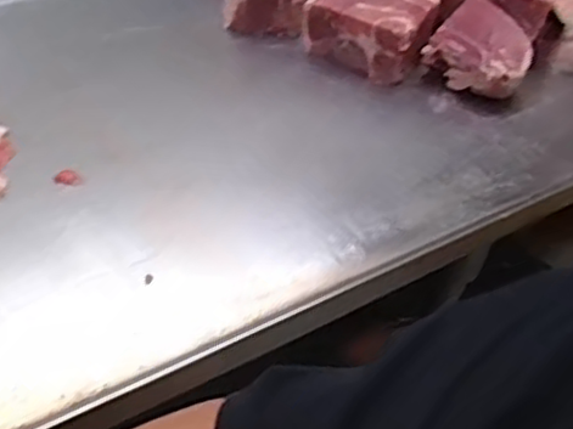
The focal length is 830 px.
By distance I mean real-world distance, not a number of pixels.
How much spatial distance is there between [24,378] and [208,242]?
0.747ft

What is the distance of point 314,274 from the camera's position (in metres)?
0.819

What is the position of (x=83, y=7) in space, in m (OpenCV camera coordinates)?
(-0.274, -0.279, 1.111)

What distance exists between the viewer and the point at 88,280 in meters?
0.783

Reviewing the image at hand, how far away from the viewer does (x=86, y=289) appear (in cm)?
77.7

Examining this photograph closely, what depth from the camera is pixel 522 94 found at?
1.114 meters

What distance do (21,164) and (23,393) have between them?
0.299 meters

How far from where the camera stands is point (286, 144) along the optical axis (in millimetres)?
955

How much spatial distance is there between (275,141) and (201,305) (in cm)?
26.1

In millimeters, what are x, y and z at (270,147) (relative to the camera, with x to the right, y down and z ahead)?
(-18, -78, 958)

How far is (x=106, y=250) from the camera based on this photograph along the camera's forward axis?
0.805 metres

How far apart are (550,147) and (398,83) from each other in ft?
0.693

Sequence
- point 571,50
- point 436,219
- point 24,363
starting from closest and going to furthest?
point 24,363
point 436,219
point 571,50

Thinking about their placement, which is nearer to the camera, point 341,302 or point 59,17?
point 341,302

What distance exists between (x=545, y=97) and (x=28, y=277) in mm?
728

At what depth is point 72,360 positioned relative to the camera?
710mm

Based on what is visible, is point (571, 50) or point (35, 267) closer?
point (35, 267)

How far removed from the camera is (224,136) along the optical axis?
982 millimetres

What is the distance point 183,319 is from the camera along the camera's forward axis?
0.758 meters

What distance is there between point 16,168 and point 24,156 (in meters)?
0.018

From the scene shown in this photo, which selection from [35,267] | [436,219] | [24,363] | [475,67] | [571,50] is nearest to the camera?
[24,363]

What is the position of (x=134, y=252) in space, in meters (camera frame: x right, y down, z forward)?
(-0.149, 0.037, 0.812)

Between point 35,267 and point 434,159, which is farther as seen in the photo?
point 434,159
